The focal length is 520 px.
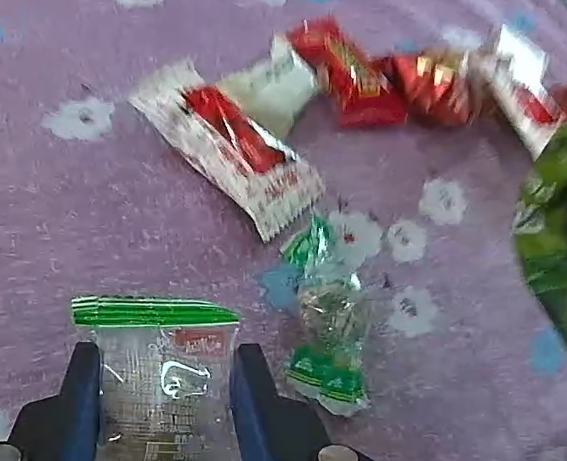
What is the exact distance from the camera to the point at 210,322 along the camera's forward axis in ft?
0.412

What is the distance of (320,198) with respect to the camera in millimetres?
193

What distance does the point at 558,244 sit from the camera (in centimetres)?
9.7

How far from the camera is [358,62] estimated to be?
22.2cm

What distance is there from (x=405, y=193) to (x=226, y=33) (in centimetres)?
11.3

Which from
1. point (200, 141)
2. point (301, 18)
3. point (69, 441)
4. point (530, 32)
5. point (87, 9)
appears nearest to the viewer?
point (69, 441)

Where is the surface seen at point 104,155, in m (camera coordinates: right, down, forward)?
(-0.065, -0.028, 0.181)

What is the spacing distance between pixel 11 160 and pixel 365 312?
136 mm

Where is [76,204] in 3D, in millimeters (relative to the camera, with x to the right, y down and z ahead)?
(-69, -9, 166)

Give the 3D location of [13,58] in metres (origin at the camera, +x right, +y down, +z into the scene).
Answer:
(-0.116, -0.077, 0.198)

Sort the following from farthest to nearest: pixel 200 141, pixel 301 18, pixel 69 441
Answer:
pixel 301 18 > pixel 200 141 > pixel 69 441

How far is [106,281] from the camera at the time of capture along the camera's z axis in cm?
15.4

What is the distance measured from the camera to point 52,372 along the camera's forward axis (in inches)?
5.27

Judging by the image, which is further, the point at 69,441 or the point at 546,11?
the point at 546,11

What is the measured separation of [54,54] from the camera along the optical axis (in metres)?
0.205

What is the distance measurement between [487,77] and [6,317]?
23.2 cm

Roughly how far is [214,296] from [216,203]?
0.118 feet

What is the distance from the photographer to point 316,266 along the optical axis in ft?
0.560

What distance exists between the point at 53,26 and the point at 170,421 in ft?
0.633

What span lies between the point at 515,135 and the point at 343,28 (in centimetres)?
10.6

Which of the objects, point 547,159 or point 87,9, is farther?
point 87,9

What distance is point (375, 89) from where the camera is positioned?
0.215 m

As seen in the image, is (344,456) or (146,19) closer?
(344,456)
